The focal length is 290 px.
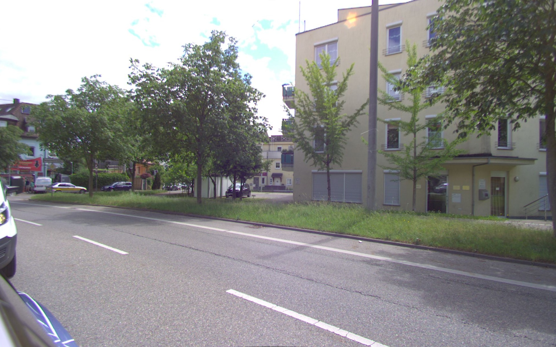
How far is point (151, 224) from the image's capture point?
9827mm

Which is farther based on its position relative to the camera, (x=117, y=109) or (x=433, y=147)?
(x=117, y=109)

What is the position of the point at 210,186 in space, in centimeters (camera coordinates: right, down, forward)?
(-580, 123, 2629)

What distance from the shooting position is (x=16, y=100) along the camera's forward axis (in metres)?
42.6

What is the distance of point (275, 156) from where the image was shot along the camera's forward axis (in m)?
51.1

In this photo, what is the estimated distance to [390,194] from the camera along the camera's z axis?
1751 centimetres

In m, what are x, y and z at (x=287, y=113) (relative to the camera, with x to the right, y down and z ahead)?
(0.72, -3.07, 15.48)

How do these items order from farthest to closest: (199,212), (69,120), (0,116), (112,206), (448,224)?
(0,116) > (69,120) > (112,206) > (199,212) > (448,224)

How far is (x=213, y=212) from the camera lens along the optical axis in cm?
1252

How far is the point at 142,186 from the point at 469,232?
47240 mm

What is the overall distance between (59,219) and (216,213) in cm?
610

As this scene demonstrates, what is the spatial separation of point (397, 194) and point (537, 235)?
10.7m

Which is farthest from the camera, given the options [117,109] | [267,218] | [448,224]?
[117,109]

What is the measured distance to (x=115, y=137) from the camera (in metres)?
20.7

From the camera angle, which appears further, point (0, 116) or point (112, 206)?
point (0, 116)

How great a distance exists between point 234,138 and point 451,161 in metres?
10.9

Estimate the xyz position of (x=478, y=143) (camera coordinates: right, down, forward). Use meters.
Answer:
(10.22, -1.42, 14.44)

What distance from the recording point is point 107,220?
10973 mm

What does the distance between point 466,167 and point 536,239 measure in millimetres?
10153

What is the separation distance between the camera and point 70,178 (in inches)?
1495

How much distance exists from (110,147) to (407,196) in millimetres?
20570

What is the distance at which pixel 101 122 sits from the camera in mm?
21308

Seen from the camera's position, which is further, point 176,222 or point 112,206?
point 112,206
